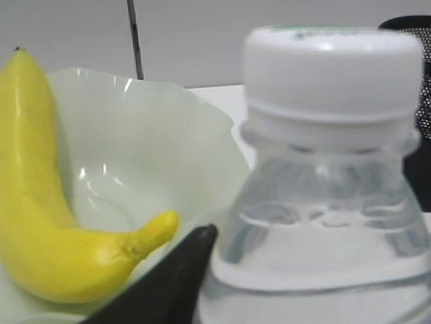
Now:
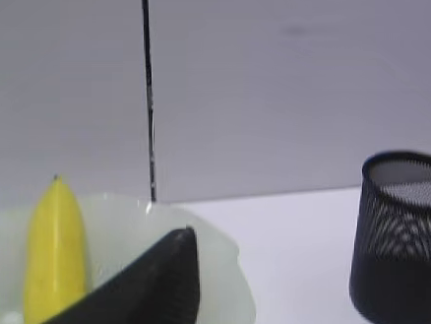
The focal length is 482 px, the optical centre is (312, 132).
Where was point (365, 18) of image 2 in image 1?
out of view
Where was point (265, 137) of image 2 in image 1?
[263, 13]
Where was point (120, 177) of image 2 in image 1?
[100, 58]
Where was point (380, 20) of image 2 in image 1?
out of view
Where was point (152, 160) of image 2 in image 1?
[134, 35]
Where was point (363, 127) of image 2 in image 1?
[376, 2]
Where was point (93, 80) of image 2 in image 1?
out of view
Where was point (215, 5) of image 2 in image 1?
out of view
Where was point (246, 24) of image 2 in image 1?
out of view
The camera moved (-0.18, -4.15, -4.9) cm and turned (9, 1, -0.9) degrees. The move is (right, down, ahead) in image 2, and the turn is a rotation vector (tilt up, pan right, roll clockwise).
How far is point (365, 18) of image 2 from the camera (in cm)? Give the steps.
In image 1: out of view, so can't triangulate
Depth ≈ 45.2 cm
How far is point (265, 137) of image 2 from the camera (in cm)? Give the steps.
In image 1: (263, 13)
Lens distortion: small
With the camera's turn undone = (263, 13) rotated by (-9, -1, 0.9) degrees = (257, 90)
Disparity in y = 90 - 137 = -47 px
Pixels from centre = 90 - 132 = -42 px
Depth = (focal length * move down - pixels from centre * move ahead) / disparity = (482 * (-4.15) - (-42) * (-4.9)) / (-47) = (-2000.3 - 205.8) / (-47) = -2206.1 / (-47) = 46.9 cm
